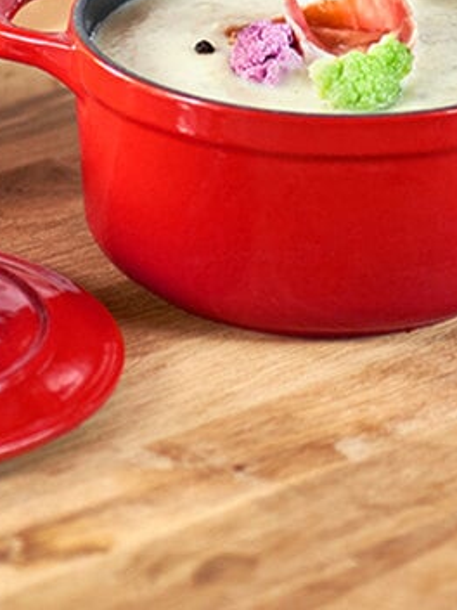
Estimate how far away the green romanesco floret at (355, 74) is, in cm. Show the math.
Opposite edges: (309, 71), (411, 71)
Actual size ≈ 2.0 cm
Size in pixels = 411 - 309 = 102 px
Focal length ≈ 3650 px
Depth = focal length · actual size / size in pixels = 3650 · 2.0 / 102 = 71.6 cm
